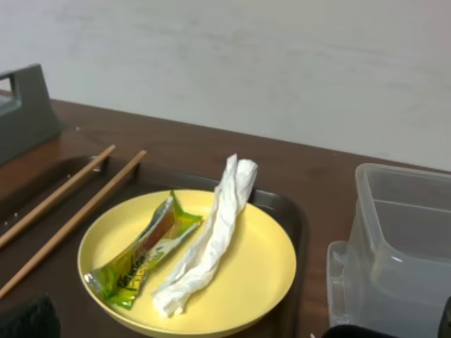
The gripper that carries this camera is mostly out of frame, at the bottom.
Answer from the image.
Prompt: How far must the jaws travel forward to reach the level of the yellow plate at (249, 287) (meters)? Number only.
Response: 0.190

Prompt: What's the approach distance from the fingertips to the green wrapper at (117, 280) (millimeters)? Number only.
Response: 172

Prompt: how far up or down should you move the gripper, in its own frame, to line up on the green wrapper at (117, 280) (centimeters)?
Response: 11.9 down

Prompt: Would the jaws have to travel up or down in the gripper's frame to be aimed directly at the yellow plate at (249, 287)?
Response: down

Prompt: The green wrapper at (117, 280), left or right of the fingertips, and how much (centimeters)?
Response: 10.0 to the left

